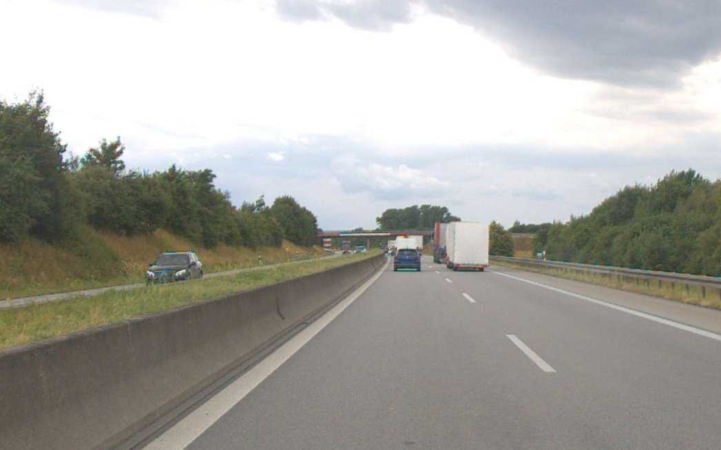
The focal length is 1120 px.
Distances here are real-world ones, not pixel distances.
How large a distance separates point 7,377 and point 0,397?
0.19m

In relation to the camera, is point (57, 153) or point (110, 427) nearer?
point (110, 427)

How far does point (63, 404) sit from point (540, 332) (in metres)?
13.3

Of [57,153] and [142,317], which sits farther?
[57,153]

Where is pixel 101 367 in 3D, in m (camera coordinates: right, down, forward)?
(-2.01, 1.06, 8.88)

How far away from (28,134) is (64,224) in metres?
6.78

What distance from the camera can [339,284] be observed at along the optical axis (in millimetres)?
35443

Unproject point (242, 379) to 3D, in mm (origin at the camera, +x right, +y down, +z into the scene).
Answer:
(-1333, 1676, 12821)

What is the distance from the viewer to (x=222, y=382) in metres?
12.5

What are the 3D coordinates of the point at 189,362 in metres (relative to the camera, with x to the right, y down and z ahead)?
(-1.77, 1.38, 11.79)

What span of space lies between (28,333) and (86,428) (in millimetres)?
1039

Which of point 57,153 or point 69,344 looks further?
point 57,153

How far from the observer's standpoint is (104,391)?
28.9 ft

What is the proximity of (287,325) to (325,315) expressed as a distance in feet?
18.0

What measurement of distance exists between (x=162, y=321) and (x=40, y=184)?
56854 mm

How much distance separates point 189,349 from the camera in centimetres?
1201

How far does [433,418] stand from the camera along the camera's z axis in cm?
982

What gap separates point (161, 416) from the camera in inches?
389

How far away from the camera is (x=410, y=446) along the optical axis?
8496 millimetres

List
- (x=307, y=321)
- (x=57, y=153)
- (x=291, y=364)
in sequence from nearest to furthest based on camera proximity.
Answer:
(x=291, y=364), (x=307, y=321), (x=57, y=153)

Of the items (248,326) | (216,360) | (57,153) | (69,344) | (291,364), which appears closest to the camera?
(69,344)

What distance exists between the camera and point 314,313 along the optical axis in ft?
81.1

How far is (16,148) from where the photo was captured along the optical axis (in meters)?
64.3
